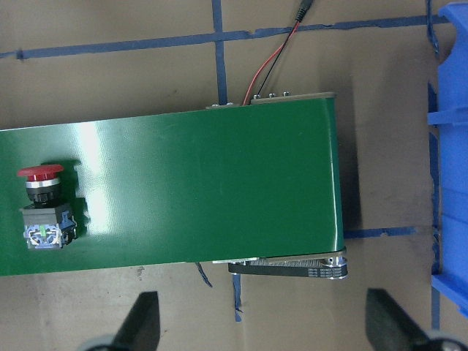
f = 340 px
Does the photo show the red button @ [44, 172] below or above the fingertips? In the photo, the red button @ [44, 172] is above the fingertips.
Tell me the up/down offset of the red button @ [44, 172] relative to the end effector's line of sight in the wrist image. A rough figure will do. Jog 4 cm up.
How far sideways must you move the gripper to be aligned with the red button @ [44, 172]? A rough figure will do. Looks like 20 cm left.
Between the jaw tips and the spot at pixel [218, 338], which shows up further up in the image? The jaw tips are further up in the image.
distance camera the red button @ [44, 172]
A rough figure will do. Close to 33 cm.
